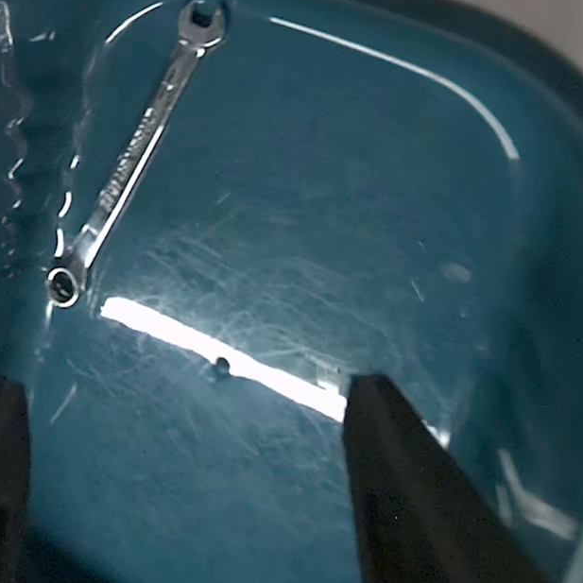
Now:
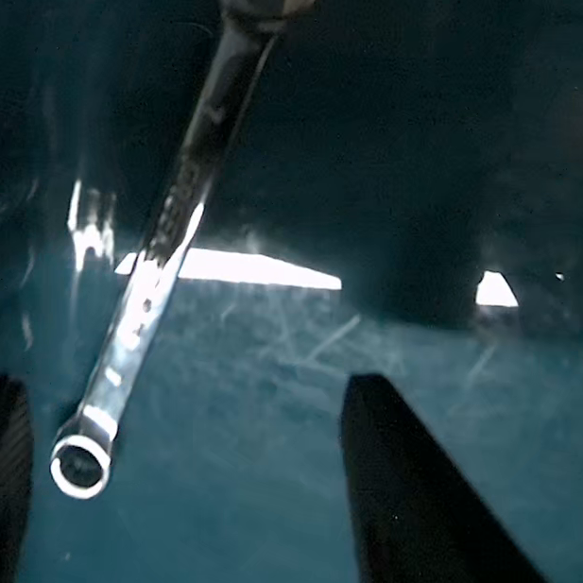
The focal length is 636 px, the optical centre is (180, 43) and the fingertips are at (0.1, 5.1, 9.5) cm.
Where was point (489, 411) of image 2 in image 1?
[288, 285]
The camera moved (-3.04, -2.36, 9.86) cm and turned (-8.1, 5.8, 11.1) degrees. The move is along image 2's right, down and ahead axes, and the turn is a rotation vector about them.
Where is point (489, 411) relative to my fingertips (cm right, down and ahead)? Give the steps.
In image 1: (288, 285)
Lens distortion: small
Corrected for the turn = (288, 285) rotated by (8.1, -5.8, -11.1) degrees = (254, 167)
Disparity in y = 167 - 411 = -244 px
Pixels from centre = 167 - 43 = 124 px
Depth = (focal length * move down - pixels from centre * move ahead) / disparity = (636 * (-2.36) - 124 * 9.86) / (-244) = (-1500.96 - 1222.64) / (-244) = -2723.6 / (-244) = 11.2 cm
Right of the camera: about 5.4 cm
Down from the camera: about 6.1 cm
Offset = (right, down, depth) - fingertips = (5.4, 6.1, 11.2) - (0.1, 5.1, 9.5) = (5.3, 1.0, 1.7) cm
Between the fingers? no
